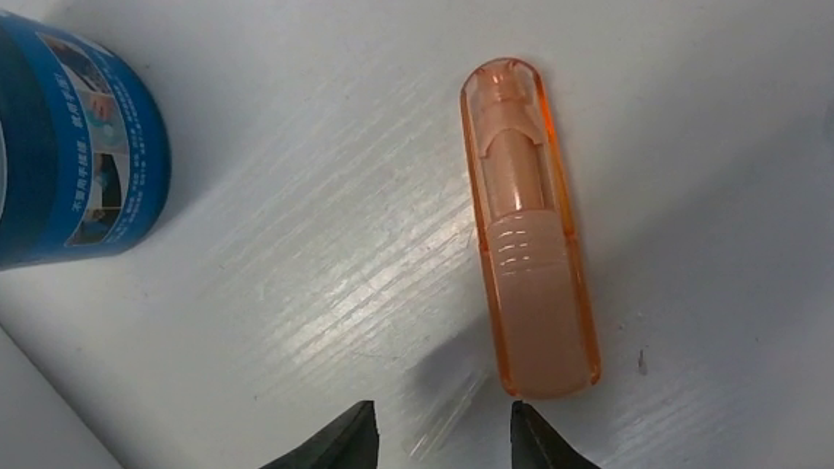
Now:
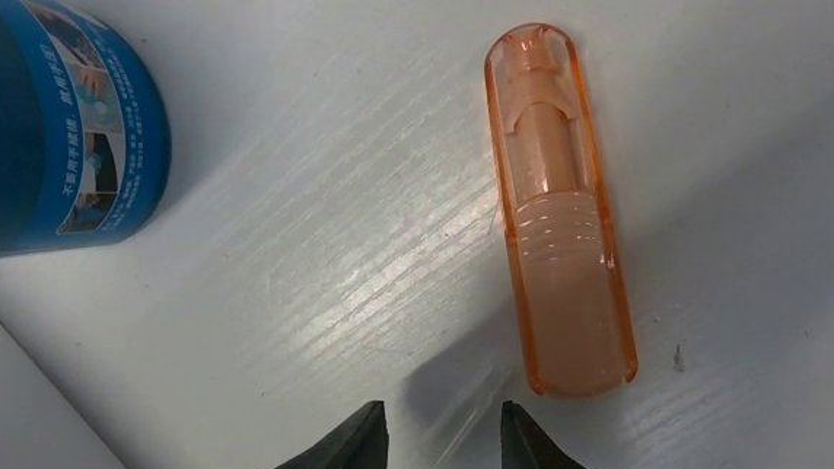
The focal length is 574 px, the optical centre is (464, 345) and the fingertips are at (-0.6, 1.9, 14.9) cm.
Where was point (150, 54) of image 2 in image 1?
[152, 79]
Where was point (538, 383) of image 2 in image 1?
[511, 385]
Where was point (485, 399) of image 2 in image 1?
[464, 400]
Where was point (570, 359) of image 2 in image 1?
[540, 362]
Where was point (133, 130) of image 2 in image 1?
[137, 150]
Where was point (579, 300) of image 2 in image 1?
[548, 310]
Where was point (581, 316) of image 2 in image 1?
[549, 324]
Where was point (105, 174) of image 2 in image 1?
[111, 190]
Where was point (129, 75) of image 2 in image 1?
[133, 99]
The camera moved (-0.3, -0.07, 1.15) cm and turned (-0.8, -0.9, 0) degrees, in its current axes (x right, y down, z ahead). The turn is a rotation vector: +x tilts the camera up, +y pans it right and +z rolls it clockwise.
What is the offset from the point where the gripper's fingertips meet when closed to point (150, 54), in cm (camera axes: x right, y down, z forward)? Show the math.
Same point in image 1: (152, 79)
Lens distortion: small, but the point shifts too little to triangulate reliably
Depth ≈ 14.8 cm
Right of the camera = (x − centre x) × depth ÷ focal length = (150 − 464) × 14.8 ÷ 574 = -8.1 cm
Down from the camera = (y − centre y) × depth ÷ focal length = (54 − 345) × 14.8 ÷ 574 = -7.5 cm
Offset = (right, down, depth) − fingertips = (-8.1, -7.5, 14.8) − (-0.6, 1.9, 14.9) = (-7.5, -9.4, -0.1) cm
Is that point where the fingertips would close? no
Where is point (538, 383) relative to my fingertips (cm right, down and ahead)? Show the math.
Same point in image 1: (511, 385)
Lens distortion: small
Corrected for the turn = (511, 385) rotated by (0.8, 0.9, 0) degrees = (520, 377)
Parallax in x = 520 − 538 = -18 px
Pixels from centre = 520 − 464 = 56 px
Depth = (focal length × move right − pixels from centre × move ahead) ÷ parallax = (574 × (-0.3) − 56 × 1.15) ÷ (-18) = (-172.2 − 64.4) ÷ (-18) = -236.6 ÷ (-18) = 13.1 cm
Right of the camera = (x − centre x) × depth ÷ focal length = (538 − 464) × 13.1 ÷ 574 = 1.7 cm
Down from the camera = (y − centre y) × depth ÷ focal length = (383 − 345) × 13.1 ÷ 574 = 0.9 cm
Offset = (right, down, depth) − fingertips = (1.7, 0.9, 13.1) − (-0.6, 1.9, 14.9) = (2.3, -1.0, -1.8) cm
Is that point where the fingertips would close? no
